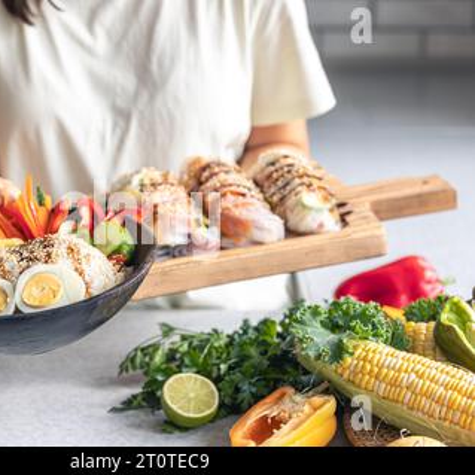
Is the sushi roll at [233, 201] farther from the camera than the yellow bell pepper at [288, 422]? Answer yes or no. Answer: Yes
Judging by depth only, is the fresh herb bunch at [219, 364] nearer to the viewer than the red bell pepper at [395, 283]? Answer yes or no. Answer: Yes
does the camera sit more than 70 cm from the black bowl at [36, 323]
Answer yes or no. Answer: Yes
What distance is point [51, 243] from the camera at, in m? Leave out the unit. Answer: 1.417
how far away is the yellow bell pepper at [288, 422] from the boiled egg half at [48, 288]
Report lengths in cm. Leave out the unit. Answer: 21.8
